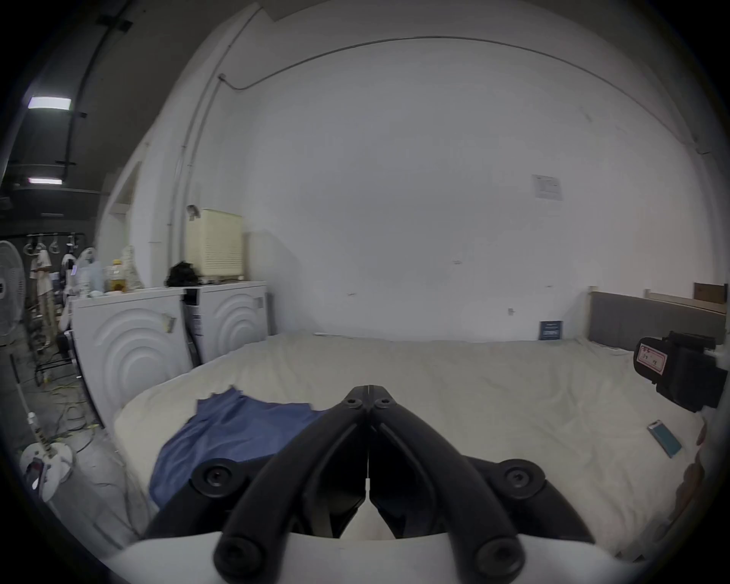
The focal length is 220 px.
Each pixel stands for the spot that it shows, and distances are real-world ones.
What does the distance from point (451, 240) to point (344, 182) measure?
78.4cm

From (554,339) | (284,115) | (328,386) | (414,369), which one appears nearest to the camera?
(328,386)

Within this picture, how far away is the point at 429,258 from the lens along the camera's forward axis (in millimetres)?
1221

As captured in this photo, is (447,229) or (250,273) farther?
(250,273)

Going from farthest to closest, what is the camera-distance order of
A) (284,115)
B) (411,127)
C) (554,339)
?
(284,115)
(411,127)
(554,339)

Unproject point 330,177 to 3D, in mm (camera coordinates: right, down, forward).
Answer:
(-236, -789, 1343)

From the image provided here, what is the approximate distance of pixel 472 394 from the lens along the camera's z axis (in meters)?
0.58

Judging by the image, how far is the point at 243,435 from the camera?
1.304ft

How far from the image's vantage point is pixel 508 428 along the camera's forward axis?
39.4 centimetres

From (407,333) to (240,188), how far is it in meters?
1.82

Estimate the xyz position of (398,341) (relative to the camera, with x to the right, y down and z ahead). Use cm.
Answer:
(18.6, 27.4, 118.2)

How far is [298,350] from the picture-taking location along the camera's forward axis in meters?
1.01

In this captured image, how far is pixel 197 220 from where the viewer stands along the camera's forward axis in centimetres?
108.9

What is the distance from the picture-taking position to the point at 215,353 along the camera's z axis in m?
0.94

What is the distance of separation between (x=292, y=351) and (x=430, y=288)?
837 mm

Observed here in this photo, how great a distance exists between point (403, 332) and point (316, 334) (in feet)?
1.72

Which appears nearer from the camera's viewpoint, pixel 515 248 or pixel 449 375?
pixel 449 375

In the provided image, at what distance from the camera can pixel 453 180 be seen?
1.14 metres

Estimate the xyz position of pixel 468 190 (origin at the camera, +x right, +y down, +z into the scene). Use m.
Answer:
(0.618, -0.615, 1.116)

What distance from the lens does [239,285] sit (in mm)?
1146

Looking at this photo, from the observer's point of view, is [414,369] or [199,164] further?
[199,164]

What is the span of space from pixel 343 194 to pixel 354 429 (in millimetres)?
1444

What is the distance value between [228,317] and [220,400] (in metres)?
0.67
